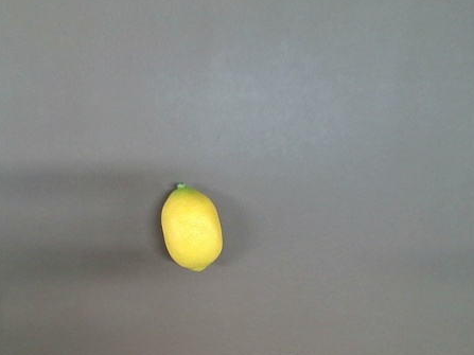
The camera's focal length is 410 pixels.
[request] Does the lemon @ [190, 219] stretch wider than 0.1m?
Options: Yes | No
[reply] No
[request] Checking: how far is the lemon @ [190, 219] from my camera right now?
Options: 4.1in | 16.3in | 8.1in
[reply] 16.3in
